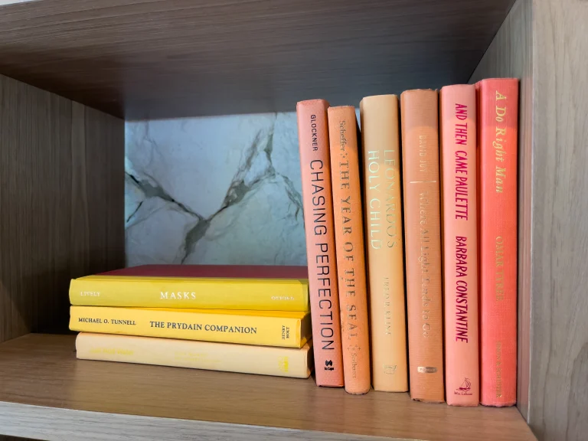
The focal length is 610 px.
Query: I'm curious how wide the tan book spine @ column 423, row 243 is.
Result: roughly 0.025m
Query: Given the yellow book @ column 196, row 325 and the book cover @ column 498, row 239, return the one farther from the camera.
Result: the yellow book
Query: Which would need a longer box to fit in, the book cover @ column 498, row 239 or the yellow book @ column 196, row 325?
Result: the book cover
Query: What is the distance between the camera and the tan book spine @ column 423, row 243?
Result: roughly 0.446m
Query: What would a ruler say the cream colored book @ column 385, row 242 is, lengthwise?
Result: roughly 0.223m
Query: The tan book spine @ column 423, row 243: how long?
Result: roughly 0.228m
